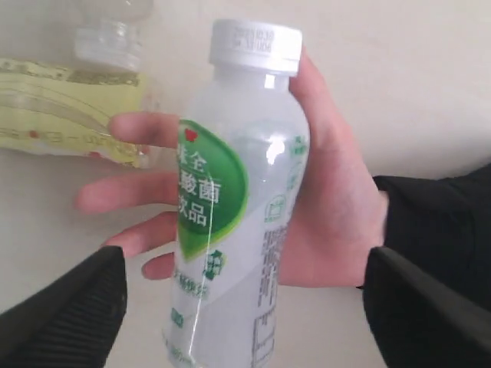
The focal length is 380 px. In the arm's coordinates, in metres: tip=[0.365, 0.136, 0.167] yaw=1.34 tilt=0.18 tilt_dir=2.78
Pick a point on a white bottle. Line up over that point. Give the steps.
White bottle: at (244, 138)
Spot straight below the gripper: (239, 227)
Error right in the image ≈ 0.001 m
Error up in the image ≈ 0.039 m
Image right, in the arm's axes = (cos(yaw), sin(yaw)) = (cos(1.34), sin(1.34)) = (0.229, 0.973)
Image up, in the arm's axes = (-sin(yaw), cos(yaw)) = (-0.973, 0.229)
Move = error right × image right + error up × image up = 0.001 × (0.229, 0.973) + 0.039 × (-0.973, 0.229) = (-0.038, 0.010) m
Goal = tip + move = (0.365, 0.136) + (-0.038, 0.010) = (0.327, 0.146) m
Distance to move = √((-0.038)² + 0.010²) = 0.039 m
Lined up before moving (within 0.02 m)? 0.039 ≥ 0.02, so no
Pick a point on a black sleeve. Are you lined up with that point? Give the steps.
Black sleeve: at (439, 218)
Spot straight below the gripper: (239, 227)
Error right in the image ≈ 0.118 m
Error up in the image ≈ -0.011 m (as if seen from straight overhead; perspective puts the point's pixel above the landing spot)
Image right, in the arm's axes = (cos(yaw), sin(yaw)) = (cos(1.34), sin(1.34)) = (0.229, 0.973)
Image up, in the arm's axes = (-sin(yaw), cos(yaw)) = (-0.973, 0.229)
Move = error right × image right + error up × image up = 0.118 × (0.229, 0.973) + (-0.011) × (-0.973, 0.229) = (0.038, 0.112) m
Goal = tip + move = (0.365, 0.136) + (0.038, 0.112) = (0.403, 0.248) m
Distance to move = √(0.038² + 0.112²) = 0.118 m
Lined up (within 0.02 m)? 0.118 ≥ 0.02, so no
